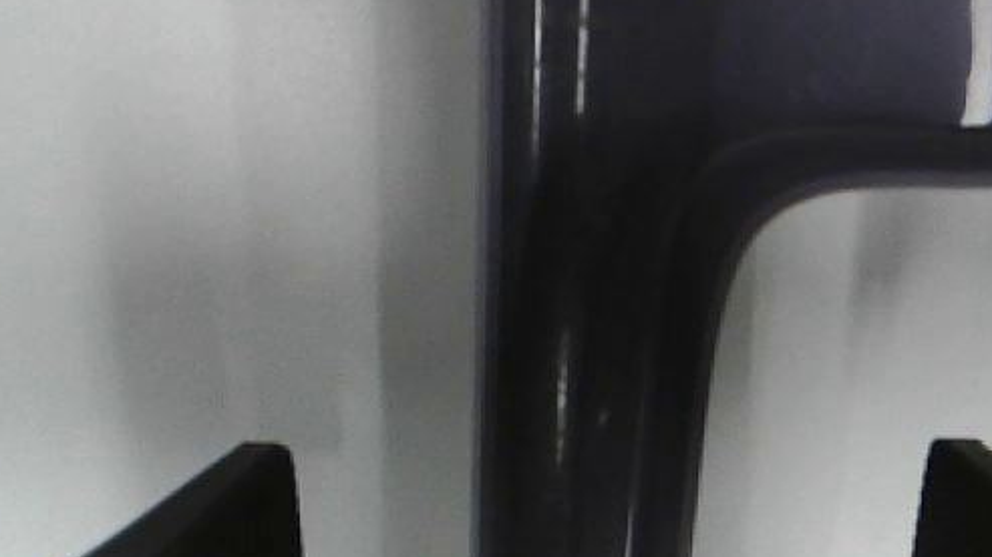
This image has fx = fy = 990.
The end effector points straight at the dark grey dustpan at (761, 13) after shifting 2.2 cm to the right and 5.5 cm up.
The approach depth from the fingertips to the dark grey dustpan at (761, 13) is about 3.9 cm.
